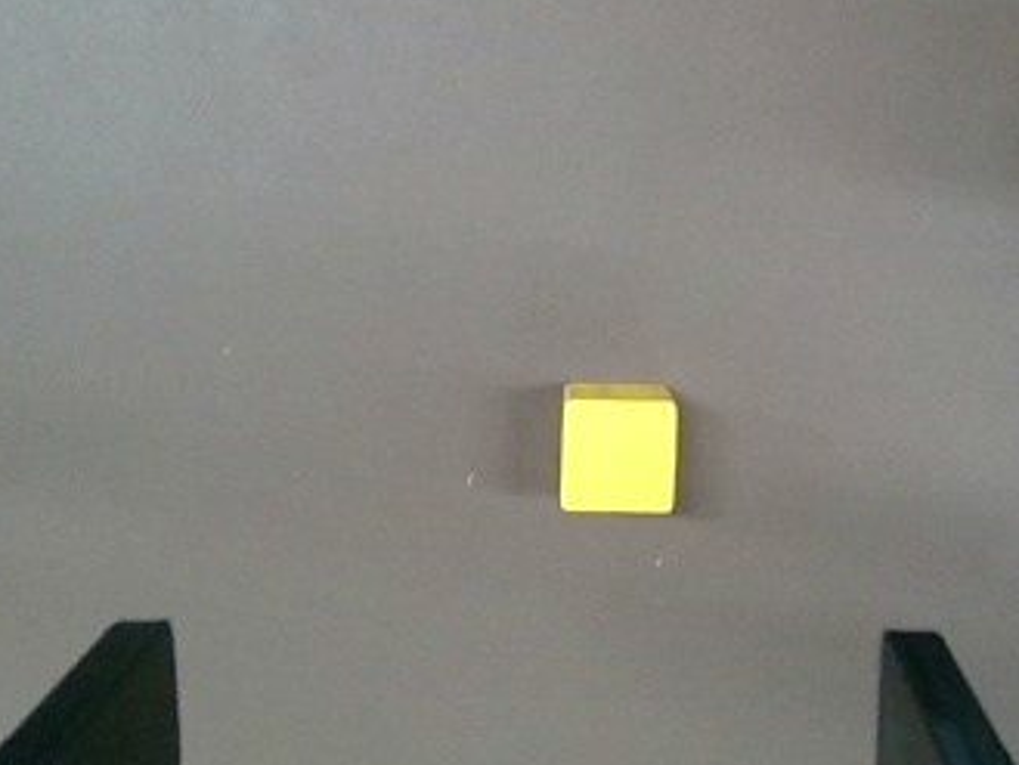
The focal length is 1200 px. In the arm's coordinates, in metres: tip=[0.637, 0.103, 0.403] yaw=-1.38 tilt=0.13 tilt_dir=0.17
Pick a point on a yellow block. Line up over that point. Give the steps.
Yellow block: pixel (621, 428)
Spot straight below the gripper: (586, 361)
Offset right in the picture ≈ 0.016 m
Offset up in the picture ≈ -0.024 m
Picture right, in the arm's axes = (cos(yaw), sin(yaw)) = (cos(-1.38), sin(-1.38)) = (0.190, -0.982)
Picture up, in the arm's axes = (-sin(yaw), cos(yaw)) = (0.982, 0.190)
Move = offset right · picture right + offset up · picture up = 0.016 · (0.190, -0.982) + (-0.024) · (0.982, 0.190) = (-0.021, -0.020) m
Target = tip + move = (0.637, 0.103) + (-0.021, -0.020) = (0.616, 0.083) m
Length of the move = √((-0.021)² + (-0.020)²) = 0.029 m
Lined up before the move (within 0.02 m)? 0.029 ≥ 0.02, so no
